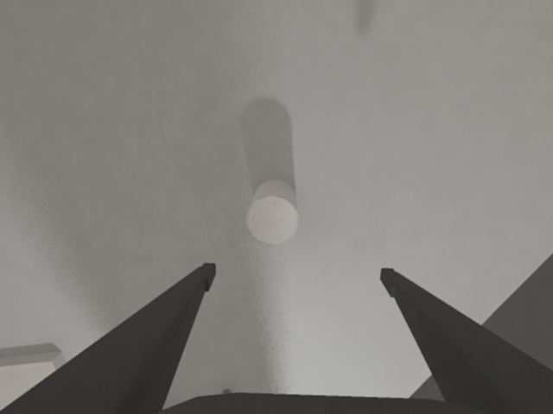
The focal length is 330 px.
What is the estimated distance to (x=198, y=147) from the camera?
0.265m

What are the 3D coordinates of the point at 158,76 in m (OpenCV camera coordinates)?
(-0.090, -0.100, 0.252)

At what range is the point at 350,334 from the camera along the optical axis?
306 millimetres

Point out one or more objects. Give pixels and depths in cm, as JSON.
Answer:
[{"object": "cylinder", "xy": [273, 212], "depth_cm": 21.9}, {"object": "tray", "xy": [25, 373], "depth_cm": 32.2}]

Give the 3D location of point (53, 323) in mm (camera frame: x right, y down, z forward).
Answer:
(-211, 111, 311)

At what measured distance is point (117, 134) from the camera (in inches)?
10.38

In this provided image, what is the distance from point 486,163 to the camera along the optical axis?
262 millimetres

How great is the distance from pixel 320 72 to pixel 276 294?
191 millimetres

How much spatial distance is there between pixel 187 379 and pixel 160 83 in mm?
274

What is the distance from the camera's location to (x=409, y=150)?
0.261 meters

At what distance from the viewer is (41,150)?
0.881ft

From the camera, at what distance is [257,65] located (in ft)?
0.813

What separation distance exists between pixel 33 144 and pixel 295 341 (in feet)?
0.927

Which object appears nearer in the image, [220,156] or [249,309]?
[220,156]

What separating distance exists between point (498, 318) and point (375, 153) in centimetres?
120.8

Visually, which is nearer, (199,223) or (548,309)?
(199,223)

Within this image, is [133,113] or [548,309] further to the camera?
[548,309]

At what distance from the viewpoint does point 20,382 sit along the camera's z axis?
0.325 meters
